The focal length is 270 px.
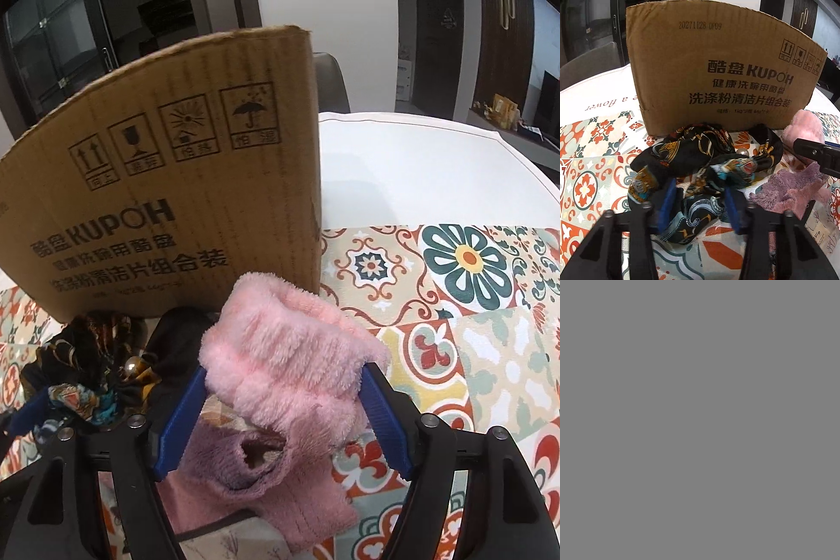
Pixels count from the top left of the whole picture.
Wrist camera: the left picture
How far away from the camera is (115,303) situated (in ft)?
0.52

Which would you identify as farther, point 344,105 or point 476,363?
point 344,105

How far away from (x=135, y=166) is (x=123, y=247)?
0.159 ft

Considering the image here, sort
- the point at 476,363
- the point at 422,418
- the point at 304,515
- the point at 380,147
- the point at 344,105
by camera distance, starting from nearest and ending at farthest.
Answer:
1. the point at 422,418
2. the point at 304,515
3. the point at 476,363
4. the point at 380,147
5. the point at 344,105

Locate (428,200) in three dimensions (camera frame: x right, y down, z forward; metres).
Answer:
(0.148, -0.082, 0.229)

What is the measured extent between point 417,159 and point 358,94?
1.04 meters

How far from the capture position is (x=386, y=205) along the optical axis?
0.23m

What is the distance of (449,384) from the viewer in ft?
0.42

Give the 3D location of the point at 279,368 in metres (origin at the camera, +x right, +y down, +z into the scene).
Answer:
(0.000, 0.035, 0.102)

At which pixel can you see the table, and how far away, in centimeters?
[428,172], 26.0 centimeters

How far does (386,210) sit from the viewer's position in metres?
0.22

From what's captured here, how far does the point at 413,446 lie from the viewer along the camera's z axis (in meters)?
0.06

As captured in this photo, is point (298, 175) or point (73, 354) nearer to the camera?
point (298, 175)

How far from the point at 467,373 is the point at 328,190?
200mm

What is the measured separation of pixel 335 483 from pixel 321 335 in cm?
8.0

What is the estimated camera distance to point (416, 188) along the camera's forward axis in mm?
241

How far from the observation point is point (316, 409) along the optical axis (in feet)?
0.32

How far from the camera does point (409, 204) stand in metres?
0.23

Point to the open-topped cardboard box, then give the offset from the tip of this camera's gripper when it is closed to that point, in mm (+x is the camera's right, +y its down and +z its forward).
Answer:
[174,206], offset (-45, -75, -25)
